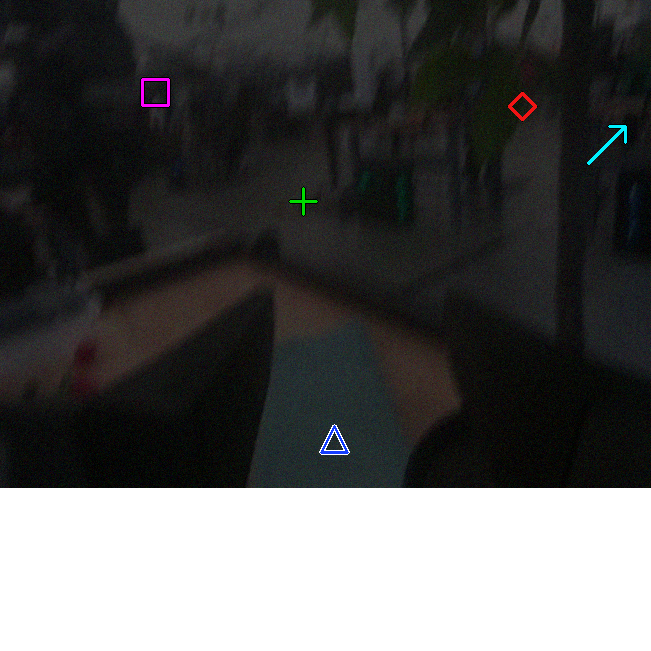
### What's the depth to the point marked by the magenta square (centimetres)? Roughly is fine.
~453 cm

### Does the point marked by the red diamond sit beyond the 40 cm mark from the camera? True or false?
false

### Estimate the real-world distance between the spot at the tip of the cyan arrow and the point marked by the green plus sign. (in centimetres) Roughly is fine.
~277 cm

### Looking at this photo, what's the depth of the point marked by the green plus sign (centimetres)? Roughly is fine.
~453 cm

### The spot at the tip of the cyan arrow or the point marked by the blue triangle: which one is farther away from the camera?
the spot at the tip of the cyan arrow

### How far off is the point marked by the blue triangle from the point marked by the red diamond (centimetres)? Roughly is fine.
~28 cm

